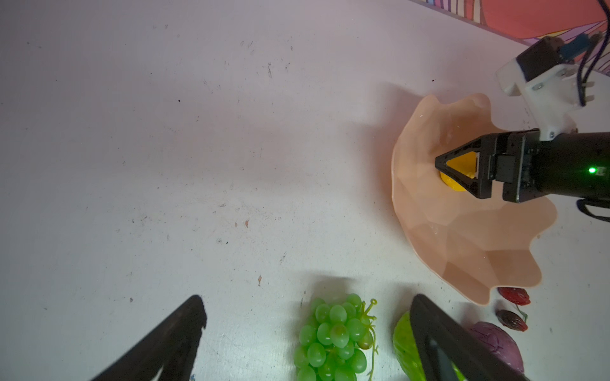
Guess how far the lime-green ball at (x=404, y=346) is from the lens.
From where the picture was taken, the lime-green ball at (x=404, y=346) is about 24.3 centimeters away.
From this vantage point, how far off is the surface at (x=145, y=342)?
The camera is separated from the surface at (x=145, y=342) by 6.7 centimeters.
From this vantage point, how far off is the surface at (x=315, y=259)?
In this image, the depth of the surface at (x=315, y=259) is roughly 26.9 centimeters.
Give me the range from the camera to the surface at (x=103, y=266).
In this image, the depth of the surface at (x=103, y=266) is roughly 21.6 centimeters.
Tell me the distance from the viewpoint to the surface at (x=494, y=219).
The distance from the camera to the surface at (x=494, y=219) is 31.7 centimeters.
